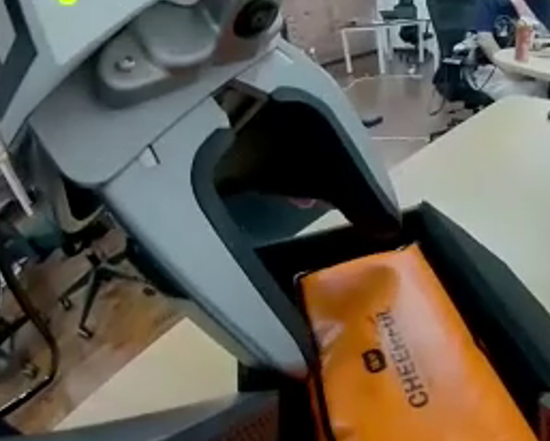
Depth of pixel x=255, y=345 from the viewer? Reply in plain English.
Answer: Close to 4.8 inches.
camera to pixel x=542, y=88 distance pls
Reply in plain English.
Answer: Its depth is about 45.0 inches.
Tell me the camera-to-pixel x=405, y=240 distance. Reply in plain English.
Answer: That's 7.8 inches.
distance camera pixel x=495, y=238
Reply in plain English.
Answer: 10.6 inches from the camera.
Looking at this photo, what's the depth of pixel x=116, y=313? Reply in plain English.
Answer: About 64.3 inches from the camera.
